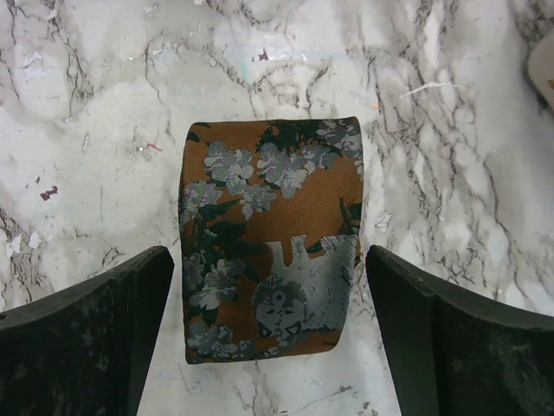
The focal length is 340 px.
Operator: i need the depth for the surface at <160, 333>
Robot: approximately 0.186 metres
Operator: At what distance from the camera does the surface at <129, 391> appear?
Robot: approximately 0.108 metres
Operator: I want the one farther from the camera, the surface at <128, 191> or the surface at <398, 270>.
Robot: the surface at <128, 191>
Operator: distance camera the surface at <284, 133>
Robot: approximately 0.137 metres
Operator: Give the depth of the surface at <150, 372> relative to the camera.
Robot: approximately 0.185 metres
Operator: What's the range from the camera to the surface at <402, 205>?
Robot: approximately 0.196 metres
